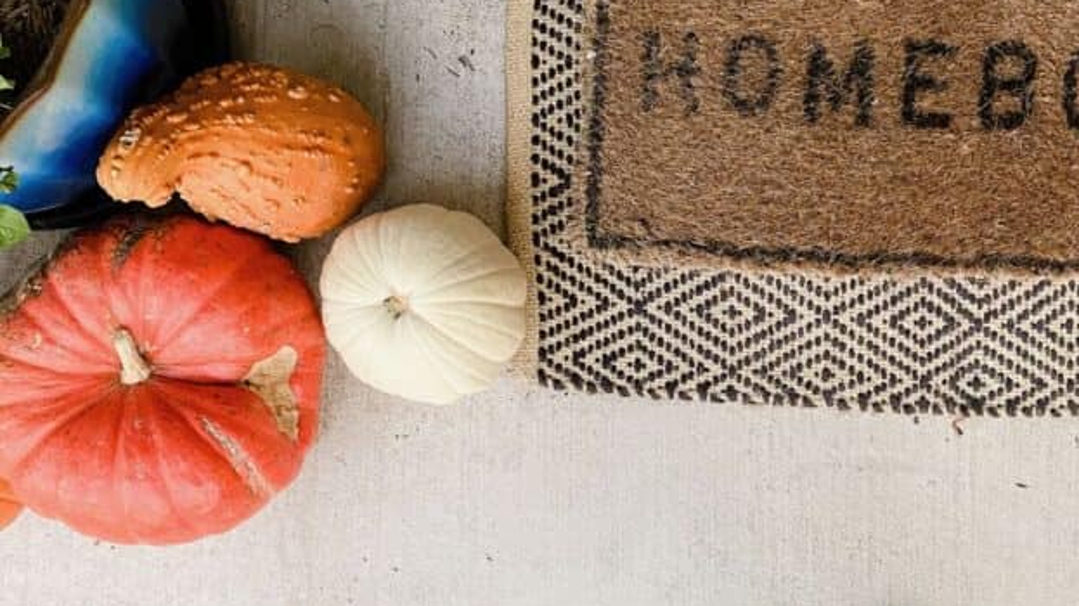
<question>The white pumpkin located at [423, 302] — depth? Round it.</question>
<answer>The camera is 158 cm from the white pumpkin located at [423, 302].</answer>
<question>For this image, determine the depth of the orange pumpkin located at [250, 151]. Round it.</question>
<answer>153 cm or so.</answer>
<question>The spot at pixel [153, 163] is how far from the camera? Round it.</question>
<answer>Somewhere near 149 cm.</answer>
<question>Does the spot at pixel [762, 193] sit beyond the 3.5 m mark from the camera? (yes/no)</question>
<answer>No</answer>
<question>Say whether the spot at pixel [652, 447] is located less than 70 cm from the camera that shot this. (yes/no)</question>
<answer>No</answer>
